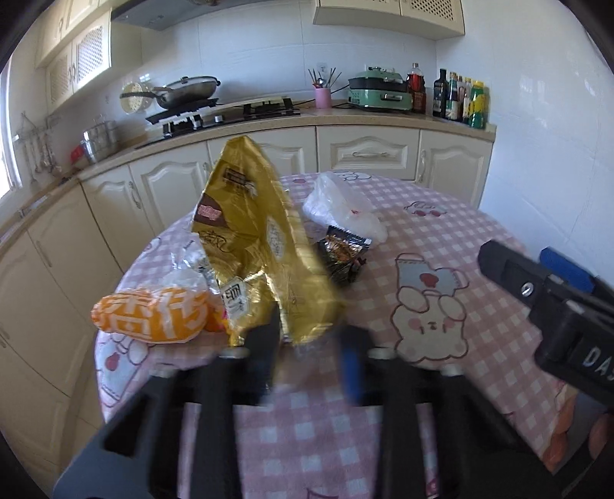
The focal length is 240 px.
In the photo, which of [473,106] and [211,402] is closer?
[211,402]

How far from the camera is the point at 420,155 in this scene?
32.15 inches

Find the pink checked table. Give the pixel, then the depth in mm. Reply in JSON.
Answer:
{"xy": [441, 230], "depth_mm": 292}

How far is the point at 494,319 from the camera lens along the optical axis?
16.9 cm

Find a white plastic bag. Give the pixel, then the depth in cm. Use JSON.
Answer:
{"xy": [341, 207], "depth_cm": 25.1}

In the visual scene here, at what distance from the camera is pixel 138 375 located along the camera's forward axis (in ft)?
0.48

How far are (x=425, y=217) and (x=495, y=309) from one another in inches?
6.98

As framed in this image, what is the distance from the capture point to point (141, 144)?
94.9 cm

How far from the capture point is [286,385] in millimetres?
151

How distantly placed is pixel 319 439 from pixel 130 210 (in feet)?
3.98

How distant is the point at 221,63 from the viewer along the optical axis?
97.5 centimetres

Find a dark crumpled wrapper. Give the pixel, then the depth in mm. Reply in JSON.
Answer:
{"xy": [341, 250], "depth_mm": 238}

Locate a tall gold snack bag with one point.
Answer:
(257, 238)

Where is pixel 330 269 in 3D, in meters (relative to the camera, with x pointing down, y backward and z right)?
(0.018, -0.219, 0.022)

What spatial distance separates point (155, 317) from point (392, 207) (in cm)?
34.0

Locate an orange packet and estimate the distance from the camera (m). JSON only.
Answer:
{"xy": [150, 314], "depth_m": 0.159}

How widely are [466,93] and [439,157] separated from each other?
0.42 m

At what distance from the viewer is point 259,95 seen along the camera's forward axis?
3.669 ft

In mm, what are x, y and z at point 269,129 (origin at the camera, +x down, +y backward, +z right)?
(-424, -756, -133)

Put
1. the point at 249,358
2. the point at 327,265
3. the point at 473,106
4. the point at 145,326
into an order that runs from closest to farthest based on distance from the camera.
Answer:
the point at 249,358 < the point at 145,326 < the point at 327,265 < the point at 473,106

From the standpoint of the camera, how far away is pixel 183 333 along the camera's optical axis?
0.534 ft
